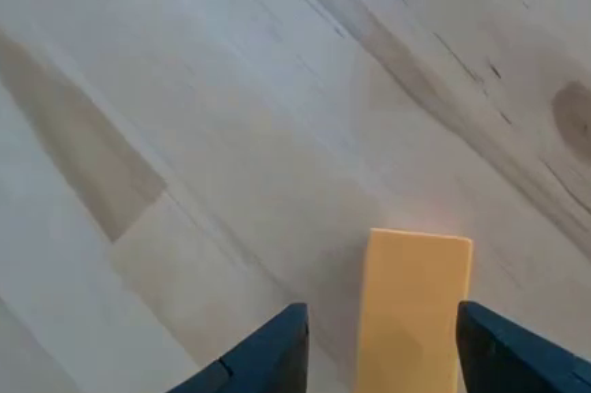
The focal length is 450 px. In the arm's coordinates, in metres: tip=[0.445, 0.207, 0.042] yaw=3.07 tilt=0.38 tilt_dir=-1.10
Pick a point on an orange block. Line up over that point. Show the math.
Orange block: at (416, 264)
Where the gripper would land: (394, 309)
Gap right in the picture ≈ 0.006 m
Gap up in the picture ≈ 0.013 m
Picture right, in the arm's axes = (cos(yaw), sin(yaw)) = (cos(3.07), sin(3.07)) = (-0.997, 0.072)
Picture up, in the arm's axes = (-sin(yaw), cos(yaw)) = (-0.072, -0.997)
Move = gap right · picture right + gap up · picture up = 0.006 · (-0.997, 0.072) + 0.013 · (-0.072, -0.997) = (-0.007, -0.013) m
Goal = tip + move = (0.445, 0.207) + (-0.007, -0.013) = (0.438, 0.194) m
Length of the move = √((-0.007)² + (-0.013)²) = 0.015 m
Lined up before the move (within 0.02 m)? 0.015 < 0.02, so yes
